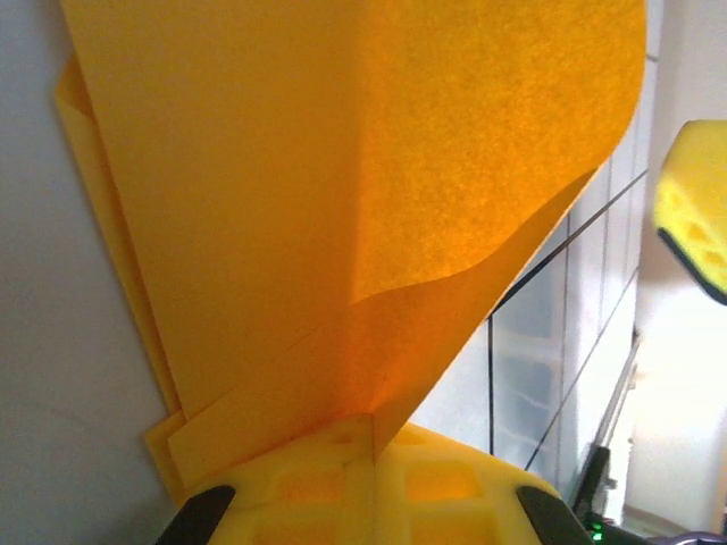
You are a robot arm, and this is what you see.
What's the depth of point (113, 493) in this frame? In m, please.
around 0.060 m
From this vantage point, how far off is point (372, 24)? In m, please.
around 0.073 m
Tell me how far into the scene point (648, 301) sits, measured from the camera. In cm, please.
around 53.9 cm
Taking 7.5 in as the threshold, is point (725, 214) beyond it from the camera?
no
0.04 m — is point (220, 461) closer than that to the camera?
no
